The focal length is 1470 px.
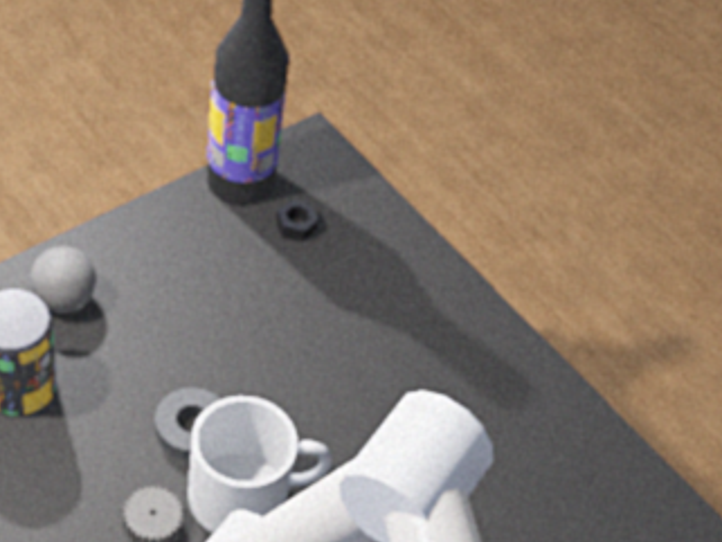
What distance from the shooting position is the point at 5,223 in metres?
2.42

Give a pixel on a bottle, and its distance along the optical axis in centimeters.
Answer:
(248, 95), 145.8 centimeters

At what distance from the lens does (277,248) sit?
1.56m

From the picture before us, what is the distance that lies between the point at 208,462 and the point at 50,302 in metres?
0.23

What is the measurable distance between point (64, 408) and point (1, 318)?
126 millimetres

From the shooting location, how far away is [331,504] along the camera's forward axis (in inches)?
38.35

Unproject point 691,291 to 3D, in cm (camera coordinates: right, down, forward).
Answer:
(54.4, 3.3, 251.6)

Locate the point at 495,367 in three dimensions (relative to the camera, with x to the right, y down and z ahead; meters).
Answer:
(0.134, 0.097, 1.498)

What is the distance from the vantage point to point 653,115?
2.77m

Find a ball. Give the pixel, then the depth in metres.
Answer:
[64,279], 1.422 metres

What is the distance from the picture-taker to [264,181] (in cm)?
157.0

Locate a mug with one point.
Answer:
(246, 457)

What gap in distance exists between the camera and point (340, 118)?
267.1 centimetres

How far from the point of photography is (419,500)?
0.88m

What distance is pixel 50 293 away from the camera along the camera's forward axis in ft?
4.68
